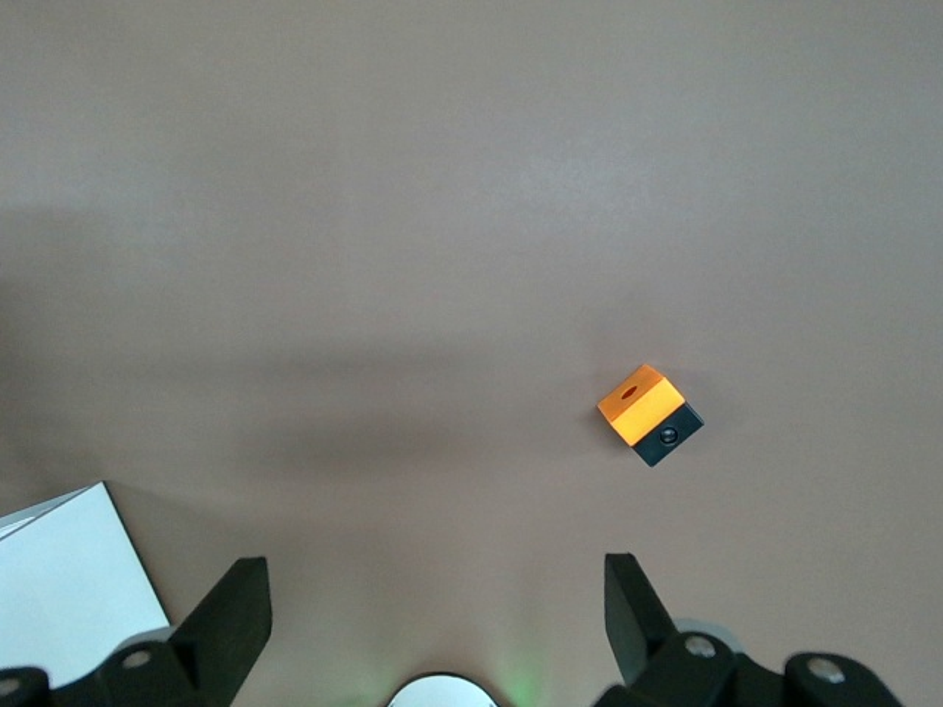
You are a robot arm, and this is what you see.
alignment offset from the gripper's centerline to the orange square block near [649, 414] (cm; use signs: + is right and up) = 18.7, -4.5
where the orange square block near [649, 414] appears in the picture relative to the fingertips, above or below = above
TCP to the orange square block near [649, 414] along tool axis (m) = 0.396
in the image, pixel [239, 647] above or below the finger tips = below
